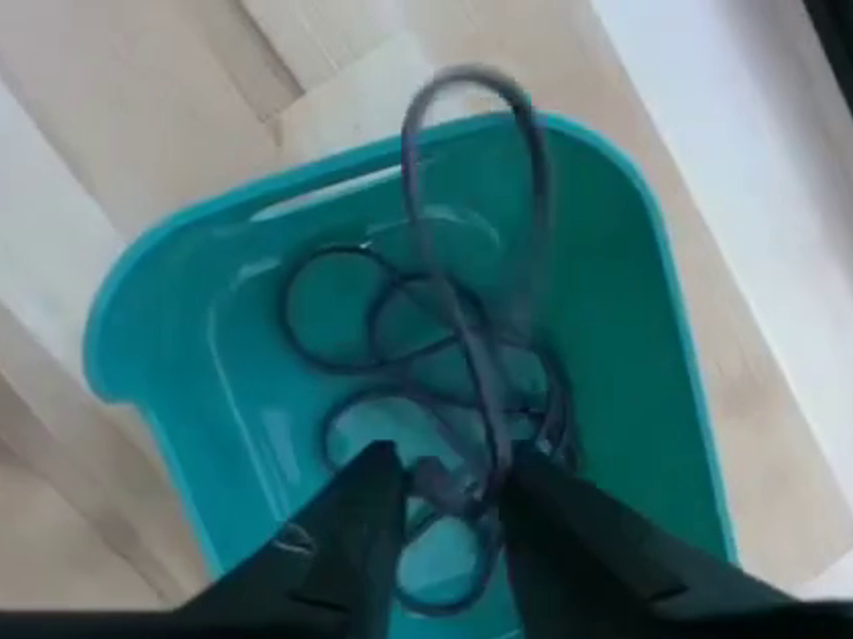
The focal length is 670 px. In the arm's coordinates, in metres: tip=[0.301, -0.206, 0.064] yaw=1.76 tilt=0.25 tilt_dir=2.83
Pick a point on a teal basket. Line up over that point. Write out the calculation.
Teal basket: pixel (190, 357)
Spot straight below the gripper: (405, 395)
Gap right in the picture ≈ -0.054 m
Gap up in the picture ≈ 0.012 m
Picture right, in the arm's axes = (cos(yaw), sin(yaw)) = (cos(1.76), sin(1.76)) = (-0.188, 0.982)
Picture up, in the arm's axes = (-sin(yaw), cos(yaw)) = (-0.982, -0.188)
Move = gap right × picture right + gap up × picture up = -0.054 × (-0.188, 0.982) + 0.012 × (-0.982, -0.188) = (-0.002, -0.055) m
Target = tip + move = (0.301, -0.206) + (-0.002, -0.055) = (0.299, -0.261) m
Length of the move = √((-0.002)² + (-0.055)²) = 0.055 m
Lined up before the move (within 0.02 m)? 0.055 ≥ 0.02, so no
